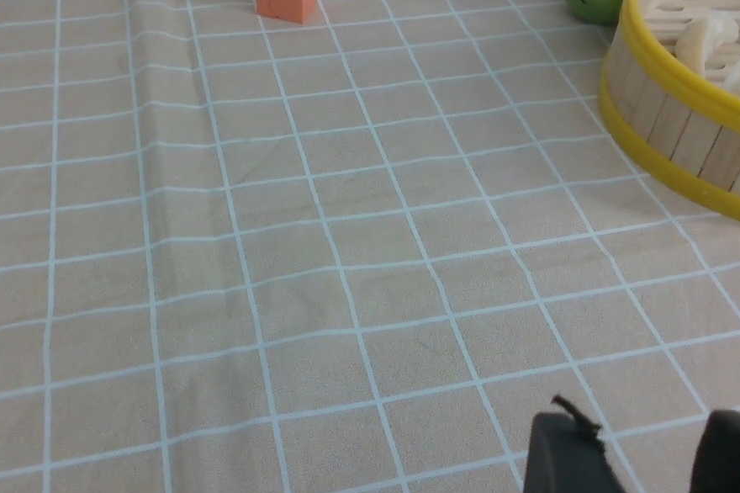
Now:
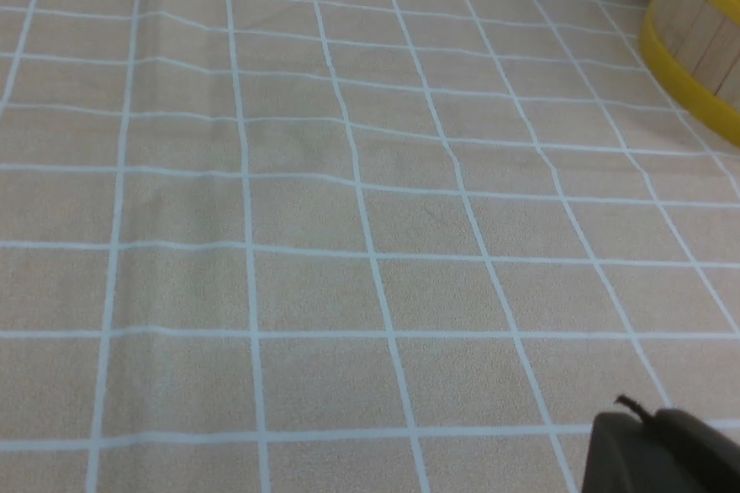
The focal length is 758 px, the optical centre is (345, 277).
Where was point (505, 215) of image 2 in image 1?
[490, 332]
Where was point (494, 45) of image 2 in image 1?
[463, 141]
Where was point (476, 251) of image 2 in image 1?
[467, 376]
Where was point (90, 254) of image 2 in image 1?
[146, 455]
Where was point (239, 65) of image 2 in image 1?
[239, 224]
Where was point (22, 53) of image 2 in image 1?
[55, 259]
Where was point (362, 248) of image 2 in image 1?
[369, 396]
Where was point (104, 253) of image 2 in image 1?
[157, 451]
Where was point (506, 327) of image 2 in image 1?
[501, 451]
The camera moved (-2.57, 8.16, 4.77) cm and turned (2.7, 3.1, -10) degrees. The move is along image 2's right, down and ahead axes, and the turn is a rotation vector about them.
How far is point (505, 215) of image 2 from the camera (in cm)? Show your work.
Match in image 1: (490, 332)
Lens distortion: small
Without the rotation = (490, 332) rotated by (-2.7, -3.1, 10) degrees = (434, 388)
Disparity in y = 388 - 215 = 173 px
Pixels from centre = 388 - 277 = 111 px
Depth = (focal length · move down - pixels from centre · move ahead) / disparity = (758 · 8.16 - 111 · 4.77) / 173 = (6185.28 - 529.47) / 173 = 5655.81 / 173 = 32.7 cm
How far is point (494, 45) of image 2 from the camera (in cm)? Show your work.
Match in image 1: (463, 141)
Lens distortion: small
Without the rotation = (463, 141) rotated by (-2.7, -3.1, 10) degrees = (439, 197)
Disparity in y = 197 - 45 = 152 px
Pixels from centre = 197 - 277 = -80 px
Depth = (focal length · move down - pixels from centre · move ahead) / disparity = (758 · 8.16 - (-80) · 4.77) / 152 = (6185.28 - (-381.6)) / 152 = 6566.88 / 152 = 43.2 cm
